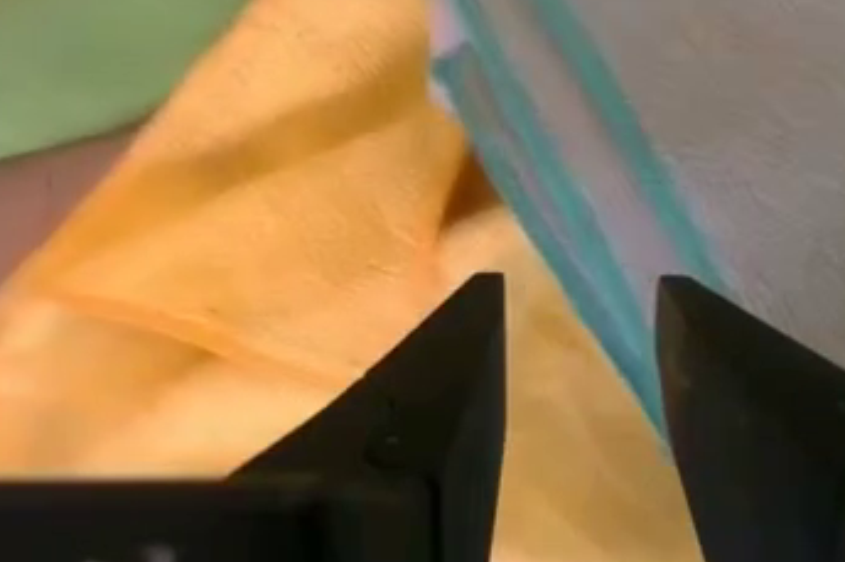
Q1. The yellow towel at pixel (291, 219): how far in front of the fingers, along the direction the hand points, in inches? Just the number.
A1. 3.8

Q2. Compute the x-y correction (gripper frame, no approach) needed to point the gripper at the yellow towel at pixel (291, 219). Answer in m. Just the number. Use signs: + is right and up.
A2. [-0.072, -0.028]

